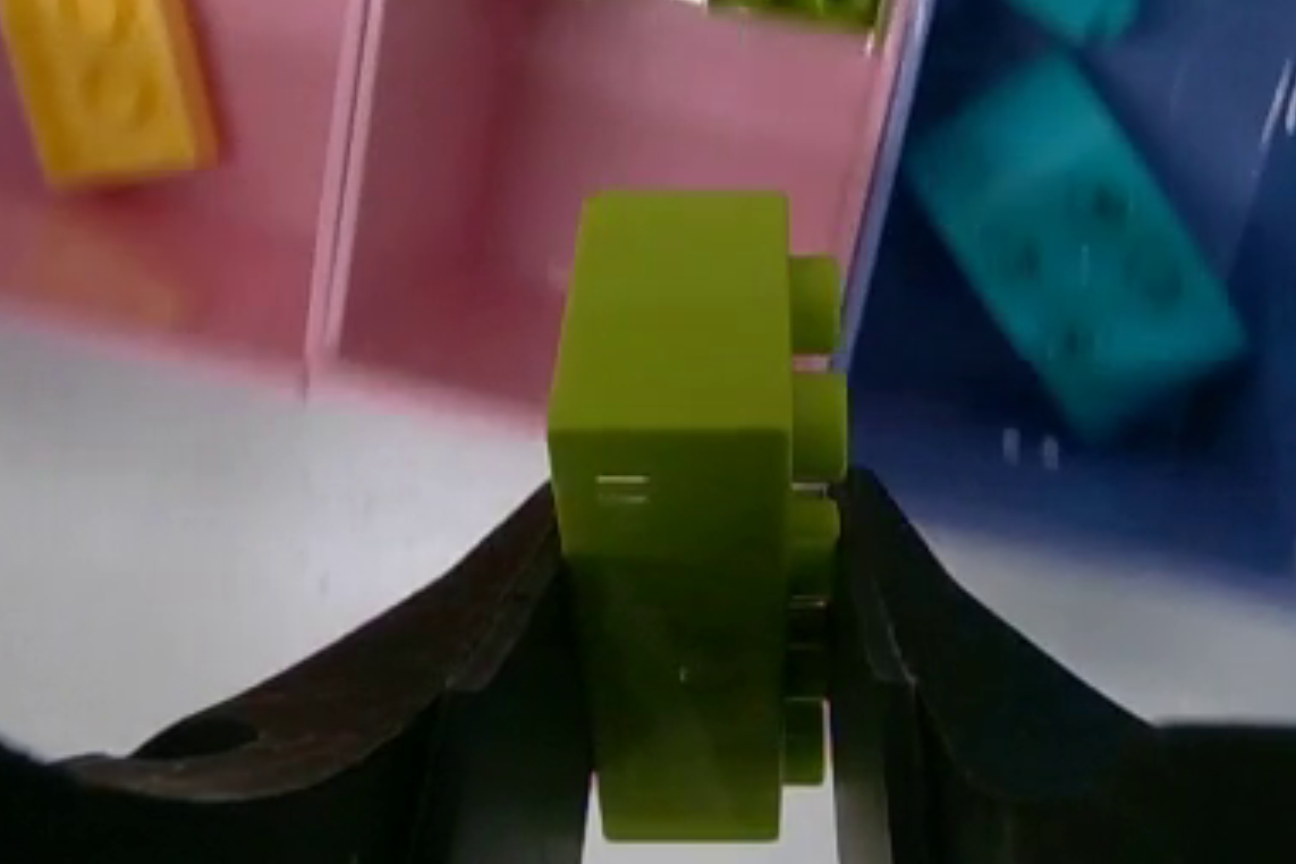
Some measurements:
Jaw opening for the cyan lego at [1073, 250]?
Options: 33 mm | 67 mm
33 mm
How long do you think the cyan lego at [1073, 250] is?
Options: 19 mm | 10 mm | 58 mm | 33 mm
58 mm
